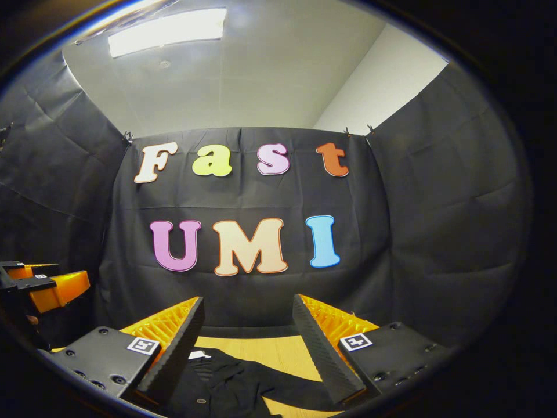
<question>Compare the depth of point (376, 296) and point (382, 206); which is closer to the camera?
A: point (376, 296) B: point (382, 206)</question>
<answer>A</answer>
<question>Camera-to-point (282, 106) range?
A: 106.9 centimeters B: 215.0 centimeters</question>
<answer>B</answer>
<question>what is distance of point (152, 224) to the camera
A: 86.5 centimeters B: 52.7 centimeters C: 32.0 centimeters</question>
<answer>A</answer>
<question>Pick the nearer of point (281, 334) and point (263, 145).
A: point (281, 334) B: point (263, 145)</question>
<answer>A</answer>
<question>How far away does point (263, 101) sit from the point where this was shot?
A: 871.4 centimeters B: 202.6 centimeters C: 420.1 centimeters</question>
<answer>B</answer>
